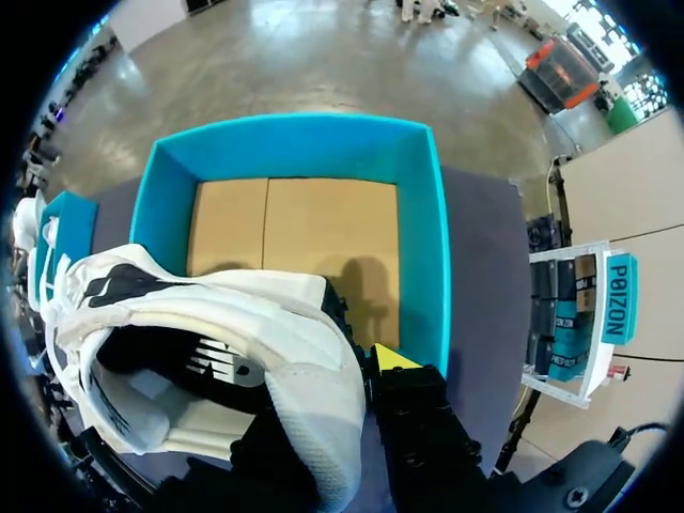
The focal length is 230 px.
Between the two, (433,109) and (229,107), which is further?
(433,109)

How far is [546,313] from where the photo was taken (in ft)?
3.06

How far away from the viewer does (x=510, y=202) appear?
401 mm

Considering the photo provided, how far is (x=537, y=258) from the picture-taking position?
1044mm

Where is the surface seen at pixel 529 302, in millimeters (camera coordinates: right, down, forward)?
(380, 89, 385)

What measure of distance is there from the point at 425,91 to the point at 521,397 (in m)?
2.61

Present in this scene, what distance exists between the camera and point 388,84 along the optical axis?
131.9 cm

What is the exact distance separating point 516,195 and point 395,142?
35.4 cm

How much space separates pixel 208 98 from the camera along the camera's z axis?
1.13 m

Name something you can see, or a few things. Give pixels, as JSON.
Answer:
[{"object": "white shoe", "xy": [215, 354]}]

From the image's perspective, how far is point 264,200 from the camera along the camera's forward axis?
0.33m

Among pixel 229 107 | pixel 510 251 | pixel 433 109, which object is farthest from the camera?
pixel 433 109

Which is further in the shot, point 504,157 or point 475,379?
point 504,157

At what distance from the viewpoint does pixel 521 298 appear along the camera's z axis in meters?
0.38

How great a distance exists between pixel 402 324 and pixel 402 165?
9.30 inches

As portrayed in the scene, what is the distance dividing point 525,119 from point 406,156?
2.58 m

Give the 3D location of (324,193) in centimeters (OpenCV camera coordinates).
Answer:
(-5.2, -10.9, 34.2)

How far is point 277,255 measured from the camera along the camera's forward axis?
1.066 ft
